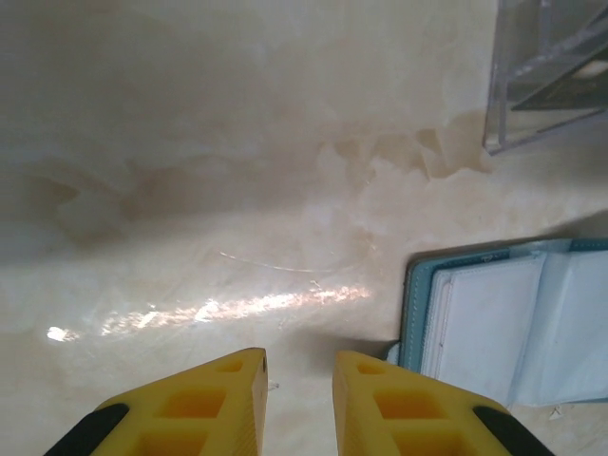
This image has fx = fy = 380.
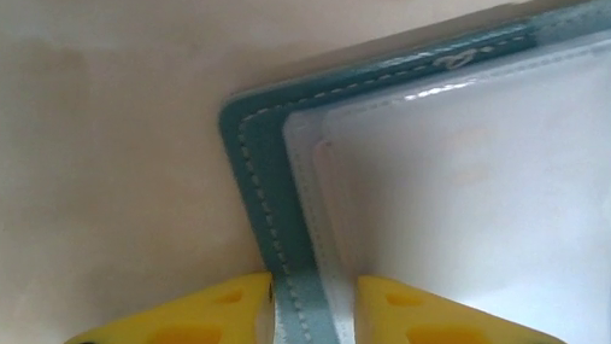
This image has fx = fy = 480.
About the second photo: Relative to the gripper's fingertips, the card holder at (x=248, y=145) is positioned 1.2 cm to the left, 3.1 cm up and 0.6 cm forward.
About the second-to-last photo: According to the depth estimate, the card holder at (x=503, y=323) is 18.6 cm from the camera.
